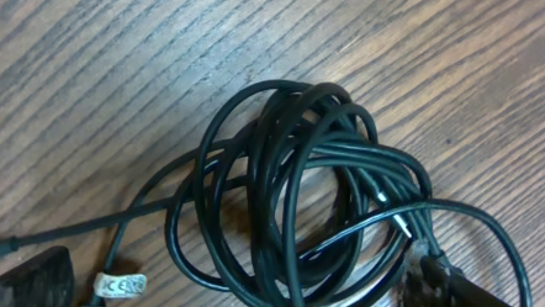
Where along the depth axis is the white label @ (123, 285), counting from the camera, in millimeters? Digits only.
173
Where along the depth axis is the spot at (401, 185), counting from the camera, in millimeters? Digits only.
175
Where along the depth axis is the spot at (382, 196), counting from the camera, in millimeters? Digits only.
178
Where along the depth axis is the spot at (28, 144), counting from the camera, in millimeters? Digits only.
166
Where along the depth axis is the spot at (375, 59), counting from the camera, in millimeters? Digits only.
193
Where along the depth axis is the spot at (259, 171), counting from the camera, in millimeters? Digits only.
149
